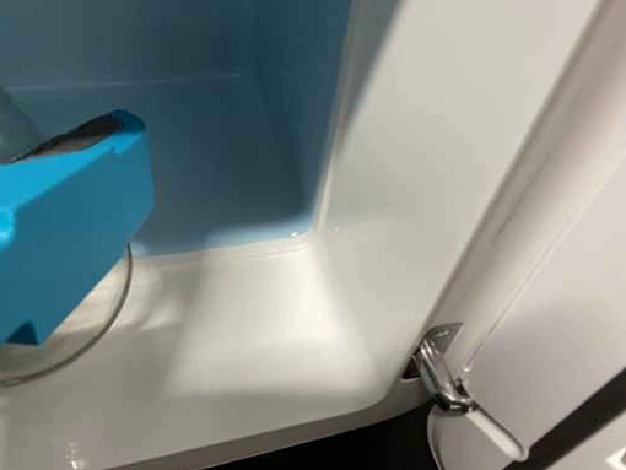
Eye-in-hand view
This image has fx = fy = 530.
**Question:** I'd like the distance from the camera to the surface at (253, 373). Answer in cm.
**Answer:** 20.5cm

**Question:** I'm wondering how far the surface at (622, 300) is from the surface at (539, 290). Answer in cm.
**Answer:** 2.0cm

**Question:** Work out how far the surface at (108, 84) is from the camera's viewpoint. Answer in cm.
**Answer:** 31.1cm

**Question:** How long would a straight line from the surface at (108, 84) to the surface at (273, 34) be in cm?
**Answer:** 10.7cm

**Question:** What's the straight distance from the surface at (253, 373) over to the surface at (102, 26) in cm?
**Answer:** 21.3cm

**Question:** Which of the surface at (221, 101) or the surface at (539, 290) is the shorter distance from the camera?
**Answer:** the surface at (539, 290)

